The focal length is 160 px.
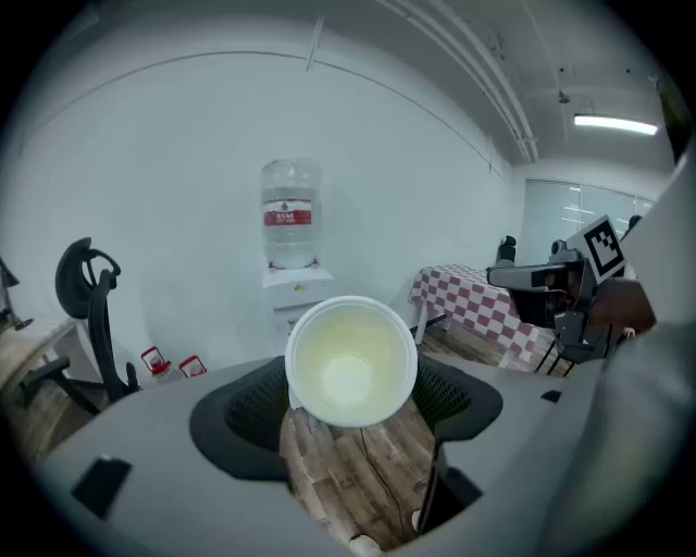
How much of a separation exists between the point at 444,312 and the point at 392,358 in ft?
4.168

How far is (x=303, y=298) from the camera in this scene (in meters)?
0.641

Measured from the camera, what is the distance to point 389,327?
3.25 inches

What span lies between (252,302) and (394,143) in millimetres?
1337

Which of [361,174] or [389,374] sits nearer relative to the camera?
[389,374]

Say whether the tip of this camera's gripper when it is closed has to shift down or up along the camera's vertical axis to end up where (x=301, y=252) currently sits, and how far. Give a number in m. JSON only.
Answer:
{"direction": "up", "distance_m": 0.159}

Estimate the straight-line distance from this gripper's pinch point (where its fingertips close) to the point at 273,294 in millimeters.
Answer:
551

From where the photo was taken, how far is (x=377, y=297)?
121.5 cm

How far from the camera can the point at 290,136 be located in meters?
0.643

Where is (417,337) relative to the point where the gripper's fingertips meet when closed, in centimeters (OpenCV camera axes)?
(62.5, 50.6, 131.8)

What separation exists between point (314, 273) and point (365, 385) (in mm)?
634

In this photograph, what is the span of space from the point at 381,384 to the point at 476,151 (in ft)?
8.337

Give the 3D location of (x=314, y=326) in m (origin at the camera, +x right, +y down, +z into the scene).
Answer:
(-0.018, 0.026, 0.084)

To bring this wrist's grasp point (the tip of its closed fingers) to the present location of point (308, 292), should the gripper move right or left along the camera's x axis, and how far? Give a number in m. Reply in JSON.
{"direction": "left", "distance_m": 0.172}

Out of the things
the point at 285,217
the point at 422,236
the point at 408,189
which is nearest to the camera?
the point at 285,217

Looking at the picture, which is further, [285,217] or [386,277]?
[386,277]

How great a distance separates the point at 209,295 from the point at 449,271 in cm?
158.1

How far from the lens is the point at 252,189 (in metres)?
0.653

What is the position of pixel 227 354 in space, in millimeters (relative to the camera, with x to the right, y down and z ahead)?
(-730, 456, 803)

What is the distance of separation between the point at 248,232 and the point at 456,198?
5.741 ft

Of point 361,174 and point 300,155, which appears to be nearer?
point 300,155

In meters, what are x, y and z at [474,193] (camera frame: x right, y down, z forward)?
(1.447, -0.987, 1.503)

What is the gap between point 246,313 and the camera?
31.58 inches

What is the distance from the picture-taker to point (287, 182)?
0.533 m

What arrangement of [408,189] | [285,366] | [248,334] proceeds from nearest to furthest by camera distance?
[285,366] → [248,334] → [408,189]

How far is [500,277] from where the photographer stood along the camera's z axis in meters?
0.179

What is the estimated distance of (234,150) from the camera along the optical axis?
546 millimetres
